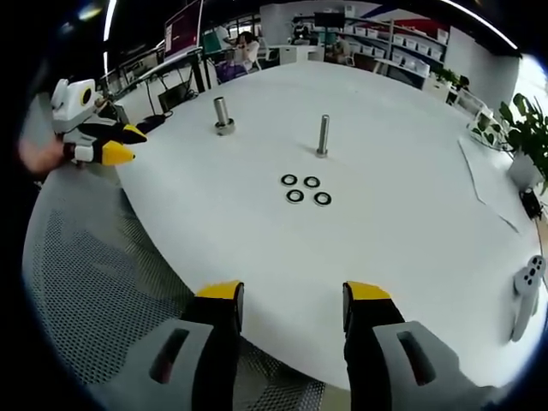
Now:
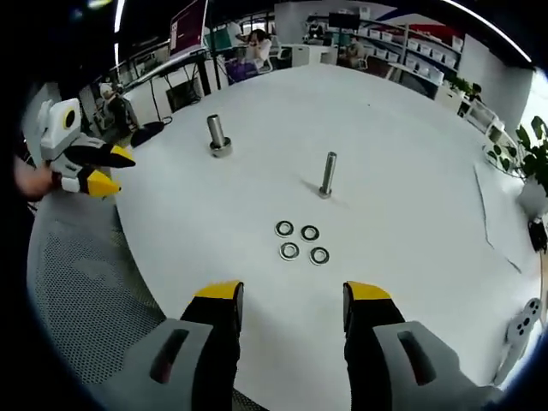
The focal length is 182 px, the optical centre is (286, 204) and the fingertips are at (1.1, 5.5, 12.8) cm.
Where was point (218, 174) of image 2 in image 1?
[224, 147]
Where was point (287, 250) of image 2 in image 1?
[292, 196]
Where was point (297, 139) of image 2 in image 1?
[293, 117]
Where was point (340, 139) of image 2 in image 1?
[332, 116]
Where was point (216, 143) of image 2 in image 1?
[221, 122]
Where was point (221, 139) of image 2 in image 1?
[225, 119]
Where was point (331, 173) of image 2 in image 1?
[326, 133]
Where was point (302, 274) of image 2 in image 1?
[306, 218]
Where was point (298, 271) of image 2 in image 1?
[303, 213]
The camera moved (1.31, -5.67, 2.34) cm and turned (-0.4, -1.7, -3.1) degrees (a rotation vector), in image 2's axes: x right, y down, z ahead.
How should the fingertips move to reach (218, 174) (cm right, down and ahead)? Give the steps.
Same point in image 1: (224, 147)
Lens distortion: too large to triangulate
Depth by eye ~ 25.1 cm
Right of the camera ~ -9.9 cm
Down from the camera ~ -4.5 cm
From the fingertips = (right, down, depth) - fingertips = (-9.9, -4.5, 25.1) - (1.1, 5.5, 12.8) = (-11.0, -10.0, 12.3) cm
Would closing now pinch that exact spot? no
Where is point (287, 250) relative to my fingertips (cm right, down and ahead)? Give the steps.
Same point in image 1: (292, 196)
Lens distortion: small
Without the rotation = (292, 196) rotated by (0.4, 1.7, 3.1) degrees = (298, 195)
Shift in y = 195 - 250 = -55 px
Pixels from centre = 195 - 204 = -9 px
Depth = (focal length * move down - pixels from centre * move ahead) / shift = (182 * (-5.67) - (-9) * 2.34) / (-55) = (-1031.94 - (-21.06)) / (-55) = -1010.88 / (-55) = 18.4 cm
Right of the camera = (x - centre x) * depth / focal length = (287 - 286) * 18.4 / 182 = 0.1 cm
Down from the camera = (y - centre y) * depth / focal length = (250 - 204) * 18.4 / 182 = 4.7 cm
From the fingertips = (right, down, depth) - fingertips = (0.1, 4.7, 18.4) - (1.1, 5.5, 12.8) = (-1.0, -0.8, 5.6) cm
Would closing now pinch that exact spot? no
